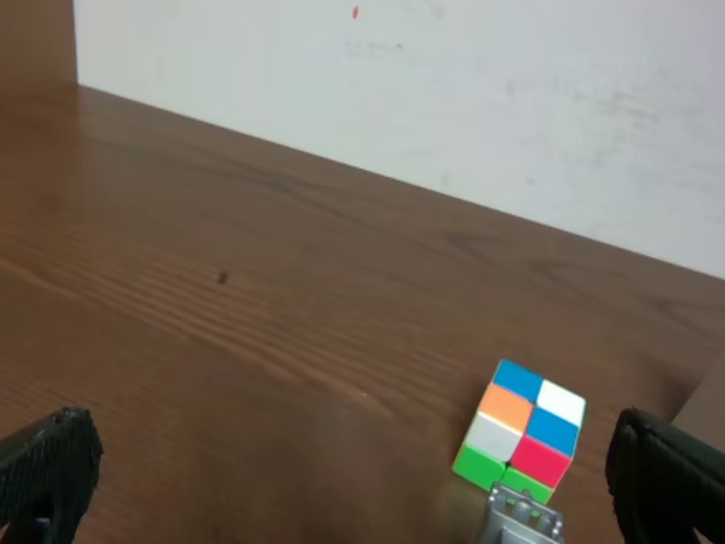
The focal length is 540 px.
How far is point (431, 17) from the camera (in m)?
0.532
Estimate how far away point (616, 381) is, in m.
0.395
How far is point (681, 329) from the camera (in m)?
0.472
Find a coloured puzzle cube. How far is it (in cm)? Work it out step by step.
Location: (517, 447)
Opposite edges: (476, 414), (570, 461)
Span in the image = sqrt((570 - 476)^2 + (461 - 414)^2) = 105 px
Physical span ≈ 4.9 cm
Depth = focal length * physical span / span in the image = 540 * 4.9 / 105 = 25.2 cm
